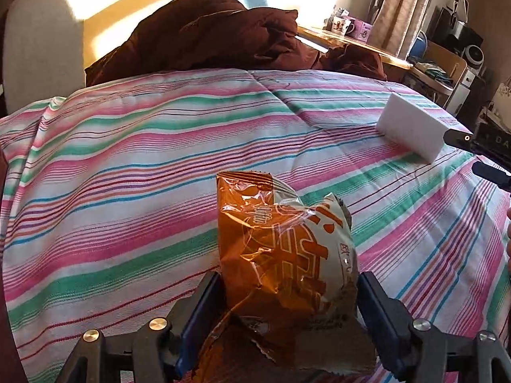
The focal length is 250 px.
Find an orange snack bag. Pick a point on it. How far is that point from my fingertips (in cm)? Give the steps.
Where the fingertips would meet: at (287, 273), depth ≈ 13.1 cm
Orange snack bag: at (287, 255), depth ≈ 9.2 cm
Forward = object depth - fingertip depth = 9.2 - 13.1 = -3.9 cm
Right of the fingertips ≈ 0.0 cm
Down from the fingertips ≈ -1.7 cm
Total distance = √(forward² + right² + down²) = √((-3.9)² + 0.0² + (-1.7)²) = 4.3 cm
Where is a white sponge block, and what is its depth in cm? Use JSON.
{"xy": [403, 123], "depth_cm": 28.4}
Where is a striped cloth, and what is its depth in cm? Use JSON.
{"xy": [109, 210], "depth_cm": 12.9}
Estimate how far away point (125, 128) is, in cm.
18.8
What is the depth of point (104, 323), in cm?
8.6
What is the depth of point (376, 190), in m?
0.21
